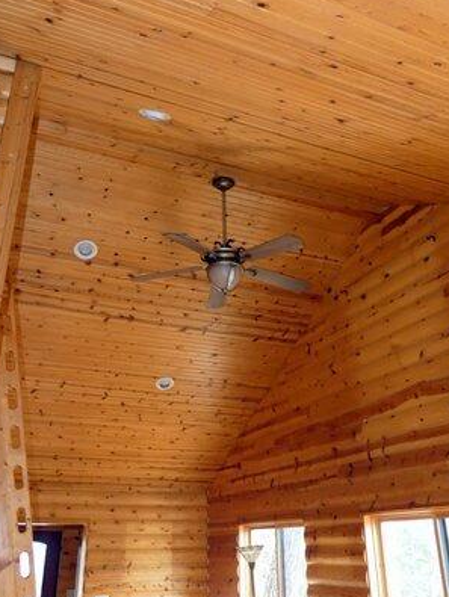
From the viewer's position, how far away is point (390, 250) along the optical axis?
18.0ft

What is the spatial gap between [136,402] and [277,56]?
5.01 m

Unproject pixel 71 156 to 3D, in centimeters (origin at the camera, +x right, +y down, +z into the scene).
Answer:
(-111, -103, 453)

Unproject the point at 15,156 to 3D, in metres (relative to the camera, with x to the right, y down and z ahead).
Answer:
(-0.92, -0.63, 2.75)

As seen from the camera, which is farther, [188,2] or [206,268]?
[206,268]

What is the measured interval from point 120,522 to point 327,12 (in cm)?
704

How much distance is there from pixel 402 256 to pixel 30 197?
3.06 m

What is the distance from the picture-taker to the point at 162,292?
5.86 metres

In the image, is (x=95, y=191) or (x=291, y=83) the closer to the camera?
(x=291, y=83)

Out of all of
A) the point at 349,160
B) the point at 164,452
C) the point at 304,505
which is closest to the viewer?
the point at 349,160

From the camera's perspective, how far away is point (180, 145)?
4027 mm

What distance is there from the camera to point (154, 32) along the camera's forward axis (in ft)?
8.23

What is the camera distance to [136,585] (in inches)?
306

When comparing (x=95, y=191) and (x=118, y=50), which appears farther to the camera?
(x=95, y=191)

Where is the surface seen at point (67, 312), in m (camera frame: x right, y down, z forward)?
(-1.42, 0.12, 5.73)

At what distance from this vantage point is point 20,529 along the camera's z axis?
440 cm

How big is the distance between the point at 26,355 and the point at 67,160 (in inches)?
89.8

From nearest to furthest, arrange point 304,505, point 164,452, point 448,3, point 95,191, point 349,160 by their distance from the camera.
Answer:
1. point 448,3
2. point 349,160
3. point 95,191
4. point 304,505
5. point 164,452

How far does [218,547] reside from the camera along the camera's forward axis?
8019 millimetres

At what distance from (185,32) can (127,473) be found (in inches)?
252

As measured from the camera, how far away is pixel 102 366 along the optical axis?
6387mm

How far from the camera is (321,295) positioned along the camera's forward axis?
6.39 meters

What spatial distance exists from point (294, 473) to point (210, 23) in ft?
16.7
